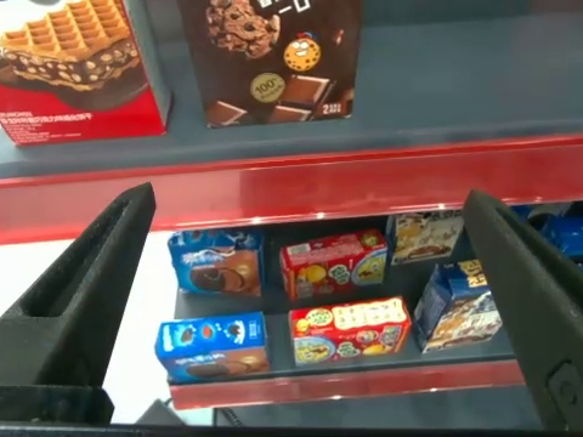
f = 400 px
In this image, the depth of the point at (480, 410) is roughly 79.1 centimeters.
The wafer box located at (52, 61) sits 18.1 centimeters from the camera.
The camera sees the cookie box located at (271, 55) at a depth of 19.1 centimeters.
